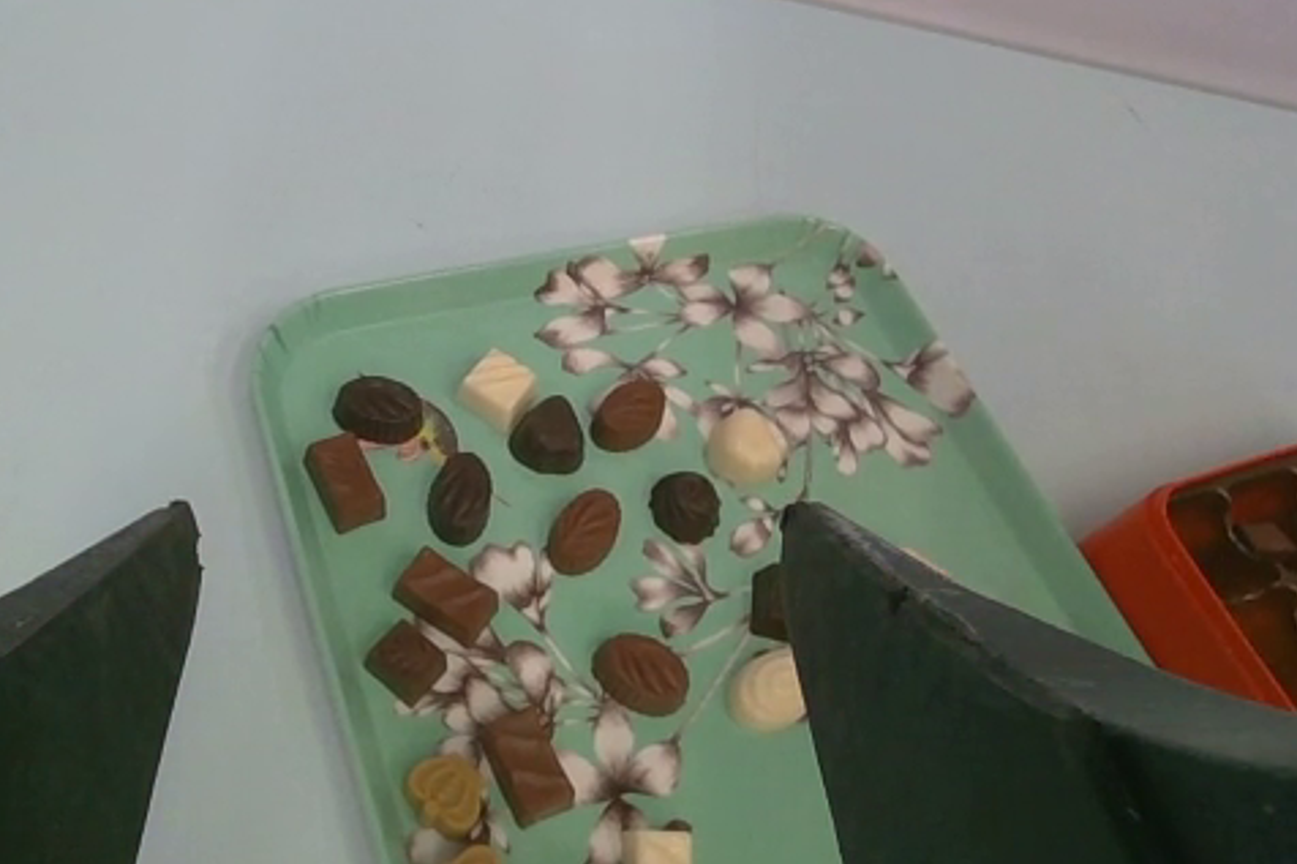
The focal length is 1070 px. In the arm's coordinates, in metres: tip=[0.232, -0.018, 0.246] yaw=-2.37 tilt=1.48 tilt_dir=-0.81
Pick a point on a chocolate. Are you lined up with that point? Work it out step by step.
Chocolate: at (355, 502)
Spot straight below the gripper: (385, 860)
Error right in the image ≈ -0.019 m
Error up in the image ≈ 0.124 m
Image right, in the arm's axes = (cos(yaw), sin(yaw)) = (cos(-2.37), sin(-2.37)) = (-0.717, -0.697)
Image up, in the arm's axes = (-sin(yaw), cos(yaw)) = (0.697, -0.717)
Move = error right · image right + error up · image up = -0.019 · (-0.717, -0.697) + 0.124 · (0.697, -0.717) = (0.100, -0.076) m
Goal = tip + move = (0.232, -0.018) + (0.100, -0.076) = (0.332, -0.094) m
Length of the move = √(0.100² + (-0.076)²) = 0.126 m
Lined up (within 0.02 m)? 0.126 ≥ 0.02, so no
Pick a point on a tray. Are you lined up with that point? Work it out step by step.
Tray: at (783, 314)
Spot straight below the gripper: (385, 860)
Error right in the image ≈ 0.173 m
Error up in the image ≈ 0.248 m
Image right, in the arm's axes = (cos(yaw), sin(yaw)) = (cos(-2.37), sin(-2.37)) = (-0.717, -0.697)
Image up, in the arm's axes = (-sin(yaw), cos(yaw)) = (0.697, -0.717)
Move = error right · image right + error up · image up = 0.173 · (-0.717, -0.697) + 0.248 · (0.697, -0.717) = (0.049, -0.298) m
Goal = tip + move = (0.232, -0.018) + (0.049, -0.298) = (0.281, -0.316) m
Length of the move = √(0.049² + (-0.298)²) = 0.302 m
Lined up (within 0.02 m)? 0.302 ≥ 0.02, so no
